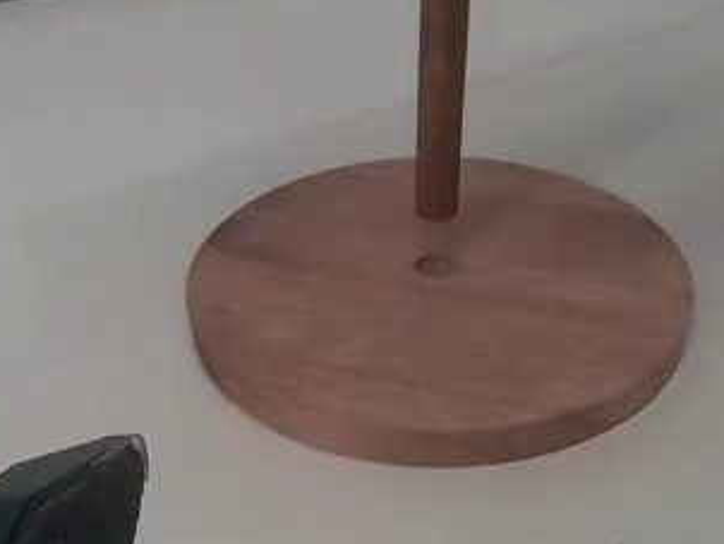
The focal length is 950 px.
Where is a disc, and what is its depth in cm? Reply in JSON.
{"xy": [502, 334], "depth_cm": 23.2}
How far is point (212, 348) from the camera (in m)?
0.230
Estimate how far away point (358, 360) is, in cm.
22.5
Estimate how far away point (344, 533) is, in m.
0.196
